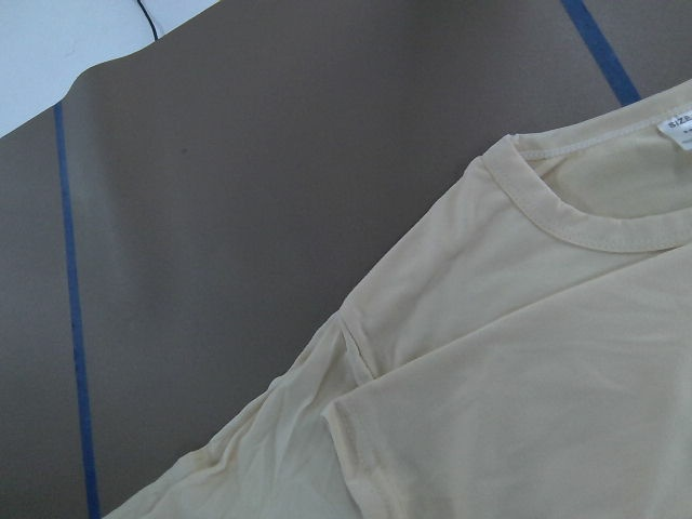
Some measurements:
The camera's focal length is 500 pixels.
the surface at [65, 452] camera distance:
36cm
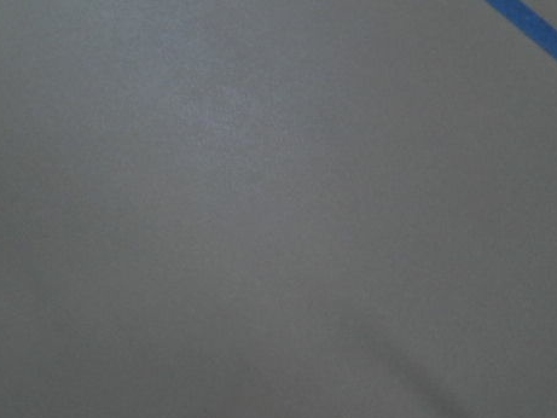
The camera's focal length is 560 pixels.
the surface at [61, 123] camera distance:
24cm
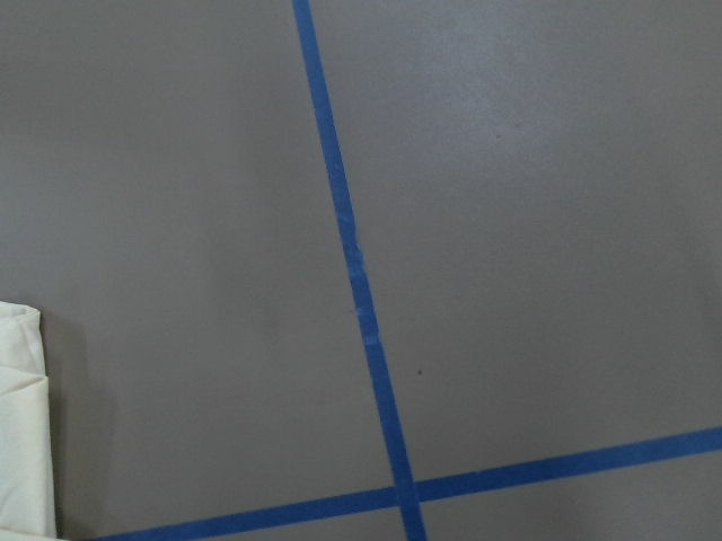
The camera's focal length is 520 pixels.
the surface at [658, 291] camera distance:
25cm
